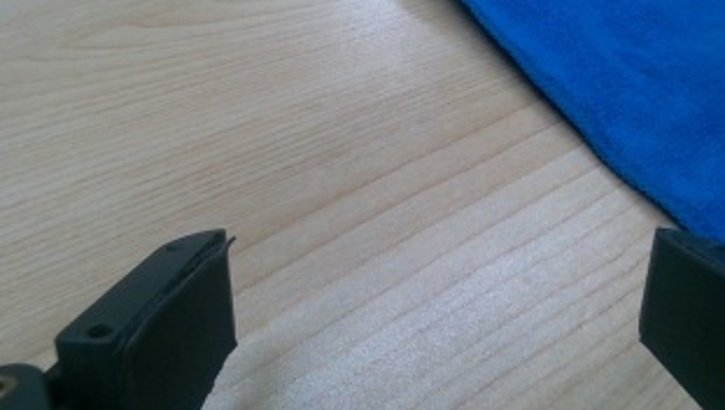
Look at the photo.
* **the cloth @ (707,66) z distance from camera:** 0.175 m
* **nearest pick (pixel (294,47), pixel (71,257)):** pixel (71,257)
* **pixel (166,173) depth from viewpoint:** 0.149 m
